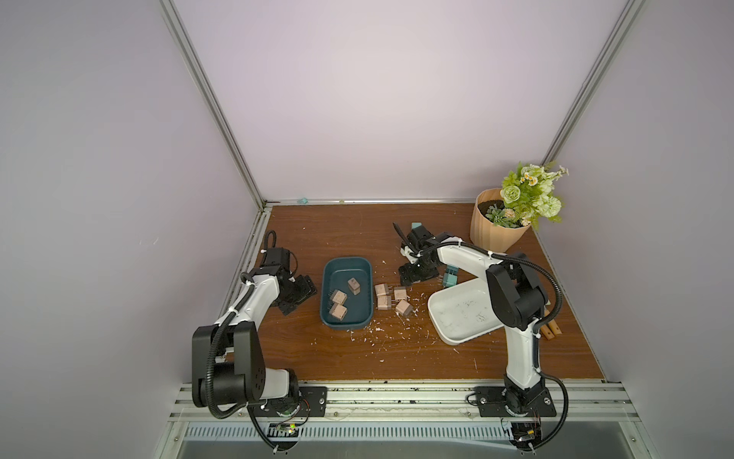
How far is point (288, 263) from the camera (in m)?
0.765
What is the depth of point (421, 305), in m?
0.926
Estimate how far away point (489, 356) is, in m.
0.822
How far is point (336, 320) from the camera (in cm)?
89.0
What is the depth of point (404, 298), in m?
0.917
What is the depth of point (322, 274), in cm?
93.1
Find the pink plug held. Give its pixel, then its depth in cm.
(338, 296), 91.6 cm
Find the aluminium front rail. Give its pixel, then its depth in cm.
(591, 402), 75.7 cm
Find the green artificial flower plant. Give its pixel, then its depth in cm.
(526, 194), 87.1 cm
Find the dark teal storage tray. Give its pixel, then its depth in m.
(337, 272), 0.995 m
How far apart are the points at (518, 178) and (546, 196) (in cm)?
9.7
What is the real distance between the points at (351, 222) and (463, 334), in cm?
60.3
